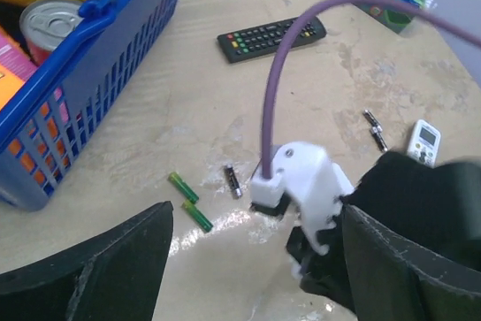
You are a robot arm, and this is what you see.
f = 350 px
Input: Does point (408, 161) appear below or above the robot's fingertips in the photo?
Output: Above
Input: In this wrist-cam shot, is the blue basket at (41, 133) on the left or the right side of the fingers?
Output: Left
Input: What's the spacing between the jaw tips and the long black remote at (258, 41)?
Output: 16.6 inches
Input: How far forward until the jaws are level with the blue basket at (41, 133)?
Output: 3.7 inches
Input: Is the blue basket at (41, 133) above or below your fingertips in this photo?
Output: Above
